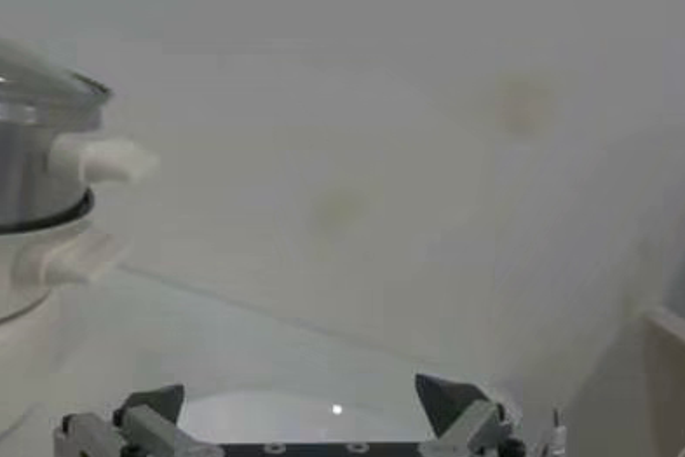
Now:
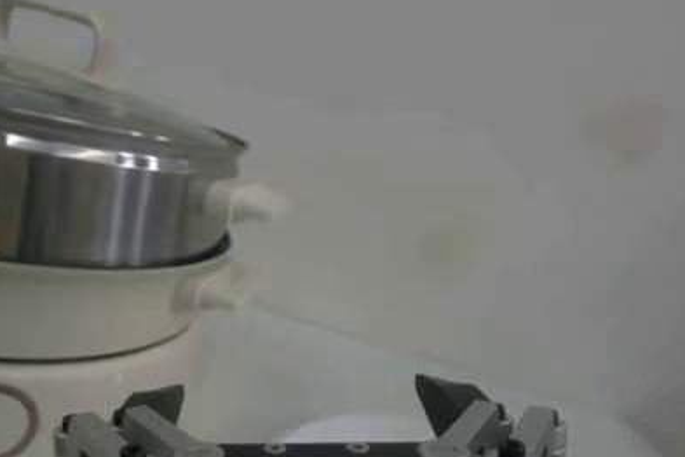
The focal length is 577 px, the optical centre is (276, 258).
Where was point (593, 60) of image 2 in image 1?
[488, 30]
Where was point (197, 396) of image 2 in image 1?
[61, 376]
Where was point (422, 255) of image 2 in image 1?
[315, 224]
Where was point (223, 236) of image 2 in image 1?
[83, 198]
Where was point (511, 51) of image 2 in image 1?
[410, 15]
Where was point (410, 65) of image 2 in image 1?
[307, 22]
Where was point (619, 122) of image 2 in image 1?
[510, 96]
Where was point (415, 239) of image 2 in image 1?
[308, 207]
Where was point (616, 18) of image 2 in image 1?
out of view
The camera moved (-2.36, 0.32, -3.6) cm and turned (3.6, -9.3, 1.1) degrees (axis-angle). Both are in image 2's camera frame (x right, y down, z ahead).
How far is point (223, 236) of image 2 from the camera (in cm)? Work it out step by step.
Match in image 1: (83, 198)
Lens distortion: small
Without the rotation = (83, 198) rotated by (-3.6, 9.3, -1.1) degrees = (182, 239)
Shift in x = 182 - 223 = -41 px
Pixels from centre = 182 - 276 = -94 px
Depth = (focal length × move right - pixels from centre × move ahead) / shift = (577 × (-2.36) - (-94) × (-3.6)) / (-41) = (-1361.72 - 338.4) / (-41) = -1700.12 / (-41) = 41.5 cm
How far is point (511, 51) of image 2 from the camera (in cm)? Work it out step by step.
Match in image 1: (410, 15)
Lens distortion: small
Without the rotation = (410, 15) rotated by (-3.6, 9.3, -1.1) degrees = (504, 42)
Shift in y = 42 - 51 = -9 px, too small to triangulate
Depth ≈ 64.2 cm
